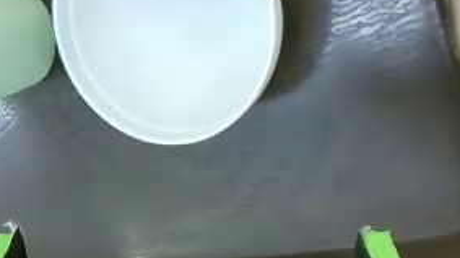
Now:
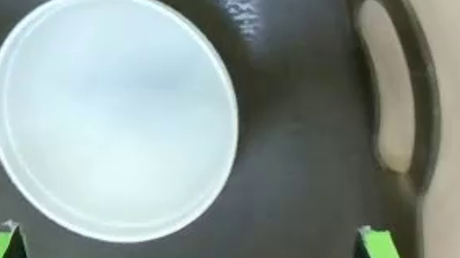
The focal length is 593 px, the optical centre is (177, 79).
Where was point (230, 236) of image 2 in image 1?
[309, 154]
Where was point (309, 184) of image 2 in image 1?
[386, 89]
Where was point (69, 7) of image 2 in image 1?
out of view
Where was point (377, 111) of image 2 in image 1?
out of view
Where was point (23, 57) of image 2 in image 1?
out of view
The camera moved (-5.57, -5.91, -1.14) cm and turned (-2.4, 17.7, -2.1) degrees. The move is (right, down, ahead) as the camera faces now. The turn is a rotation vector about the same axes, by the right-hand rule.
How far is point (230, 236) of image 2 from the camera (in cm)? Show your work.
In image 1: (309, 154)
Lens distortion: small
With the camera's turn undone = (309, 154) rotated by (2.4, -17.7, 2.1) degrees = (121, 129)
Shift in x = 121 − 230 = -109 px
Pixels from centre = 121 − 177 = -56 px
Depth = (focal length × move right − pixels from centre × move ahead) ÷ shift = (593 × (-5.57) − (-56) × (-1.14)) ÷ (-109) = (-3303.01 − 63.84) ÷ (-109) = -3366.85 ÷ (-109) = 30.9 cm
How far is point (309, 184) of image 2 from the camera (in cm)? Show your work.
In image 1: (386, 89)
Lens distortion: too large to triangulate
Estimated depth ≈ 29.8 cm
